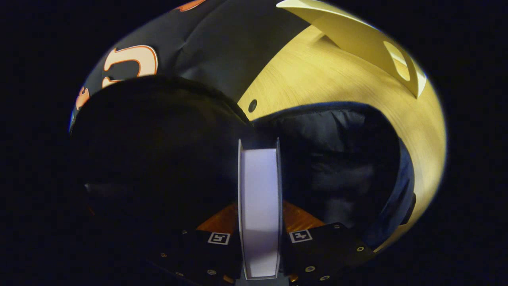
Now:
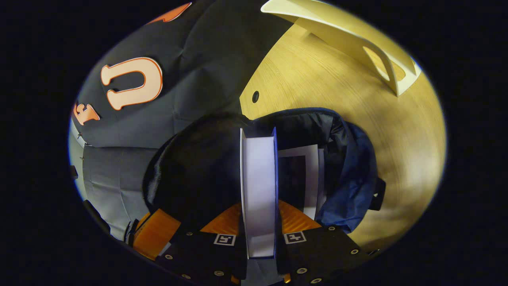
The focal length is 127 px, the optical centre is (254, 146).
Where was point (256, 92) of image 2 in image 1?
[254, 100]
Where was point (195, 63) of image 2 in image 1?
[194, 60]
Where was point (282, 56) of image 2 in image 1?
[288, 62]
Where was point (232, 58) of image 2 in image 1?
[233, 61]
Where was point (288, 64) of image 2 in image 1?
[294, 69]
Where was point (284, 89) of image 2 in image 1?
[288, 96]
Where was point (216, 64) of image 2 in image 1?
[214, 65]
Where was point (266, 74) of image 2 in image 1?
[267, 81]
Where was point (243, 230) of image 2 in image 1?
on the gripper
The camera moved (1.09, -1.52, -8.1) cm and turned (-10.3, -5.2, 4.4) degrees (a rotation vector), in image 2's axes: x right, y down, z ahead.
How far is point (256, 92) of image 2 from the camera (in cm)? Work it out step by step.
Match in image 1: (254, 100)
Lens distortion: too large to triangulate
Depth ≈ 49.2 cm
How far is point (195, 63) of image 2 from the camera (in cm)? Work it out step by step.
Match in image 1: (194, 60)
Lens distortion: too large to triangulate
Depth ≈ 32.7 cm
